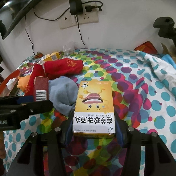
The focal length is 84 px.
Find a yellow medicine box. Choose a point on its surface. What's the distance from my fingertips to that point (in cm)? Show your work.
Where the fingertips would meet: at (94, 115), depth ≈ 12.9 cm
Yellow medicine box: at (94, 108), depth ≈ 10.4 cm
Ahead = object depth - fingertip depth = 10.4 - 12.9 = -2.5 cm
Right of the fingertips ≈ -0.1 cm
Down from the fingertips ≈ -1.6 cm
Straight-line distance = sqrt(ahead^2 + right^2 + down^2) = sqrt((-2.5)^2 + (-0.1)^2 + (-1.6)^2) = 3.0 cm
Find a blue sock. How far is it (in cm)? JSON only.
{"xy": [61, 94], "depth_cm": 11.9}
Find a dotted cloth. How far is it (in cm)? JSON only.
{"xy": [161, 115], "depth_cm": 10.5}
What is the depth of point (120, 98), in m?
0.144
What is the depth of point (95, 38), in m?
0.278
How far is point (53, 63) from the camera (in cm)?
18.9
